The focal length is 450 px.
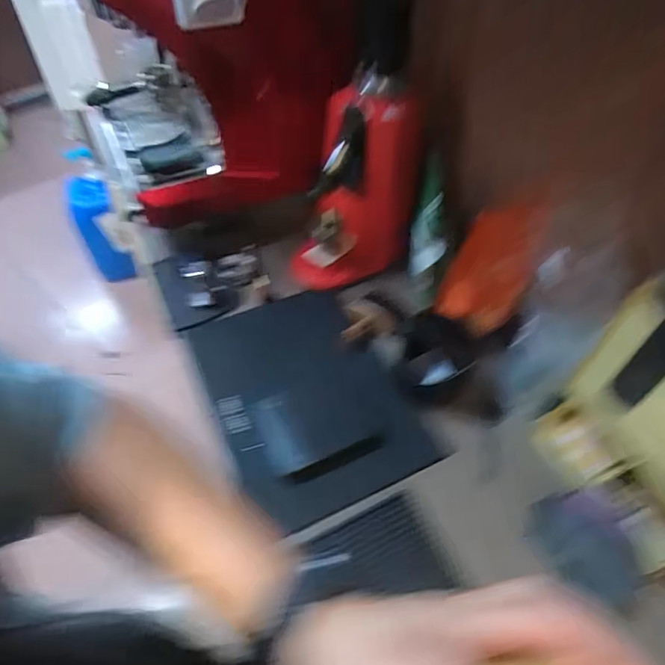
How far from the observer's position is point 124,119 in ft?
3.388

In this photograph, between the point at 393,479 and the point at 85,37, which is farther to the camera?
the point at 85,37

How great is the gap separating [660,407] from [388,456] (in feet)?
1.070

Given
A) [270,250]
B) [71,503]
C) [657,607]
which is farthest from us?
[270,250]

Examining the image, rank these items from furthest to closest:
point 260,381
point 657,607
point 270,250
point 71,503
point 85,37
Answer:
point 85,37, point 270,250, point 260,381, point 657,607, point 71,503

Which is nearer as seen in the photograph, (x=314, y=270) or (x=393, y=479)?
(x=393, y=479)

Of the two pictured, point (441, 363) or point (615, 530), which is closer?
point (615, 530)

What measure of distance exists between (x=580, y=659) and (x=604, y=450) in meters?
0.514

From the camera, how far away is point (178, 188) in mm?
865

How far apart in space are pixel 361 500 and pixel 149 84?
106.6 centimetres

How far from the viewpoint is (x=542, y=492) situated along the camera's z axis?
61.5 cm

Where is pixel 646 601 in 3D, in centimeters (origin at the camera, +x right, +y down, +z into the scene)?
(38.3, 32.9, 55.0)

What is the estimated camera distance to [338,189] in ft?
2.779

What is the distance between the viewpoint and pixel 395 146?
792mm

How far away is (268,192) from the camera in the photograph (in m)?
0.890

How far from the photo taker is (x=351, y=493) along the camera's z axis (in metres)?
0.608

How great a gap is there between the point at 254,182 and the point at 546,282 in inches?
22.01

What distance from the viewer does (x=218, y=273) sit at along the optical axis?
880mm

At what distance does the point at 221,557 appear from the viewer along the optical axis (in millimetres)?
262

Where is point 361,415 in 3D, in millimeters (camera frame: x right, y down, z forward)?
(42, 121, 659)

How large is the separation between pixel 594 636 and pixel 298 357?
642mm

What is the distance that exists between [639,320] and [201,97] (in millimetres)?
916

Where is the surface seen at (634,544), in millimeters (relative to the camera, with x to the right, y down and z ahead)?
(383, 269, 572)
